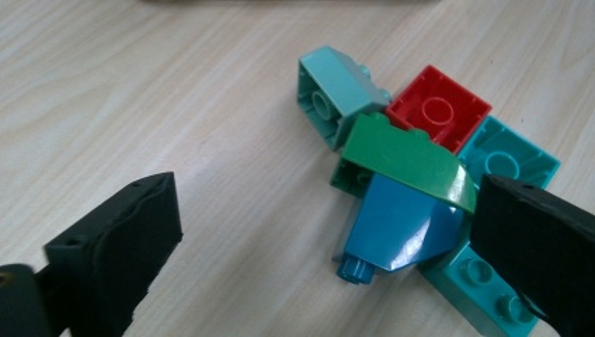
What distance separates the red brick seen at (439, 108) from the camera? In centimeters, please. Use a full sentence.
Relative to the camera, the red brick seen at (439, 108) sits at a depth of 12.8 cm.

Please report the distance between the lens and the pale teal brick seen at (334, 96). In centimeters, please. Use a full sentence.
The camera depth at the pale teal brick seen at (334, 96) is 11.5 cm.

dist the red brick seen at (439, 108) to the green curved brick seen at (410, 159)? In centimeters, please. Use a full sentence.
The direct distance between the red brick seen at (439, 108) and the green curved brick seen at (410, 159) works out to 3.7 cm.

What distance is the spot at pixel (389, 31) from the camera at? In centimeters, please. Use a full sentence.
The spot at pixel (389, 31) is at a depth of 16.7 cm.

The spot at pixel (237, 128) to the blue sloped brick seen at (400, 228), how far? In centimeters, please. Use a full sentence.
The real-world distance between the spot at pixel (237, 128) and the blue sloped brick seen at (400, 228) is approximately 8.6 cm.

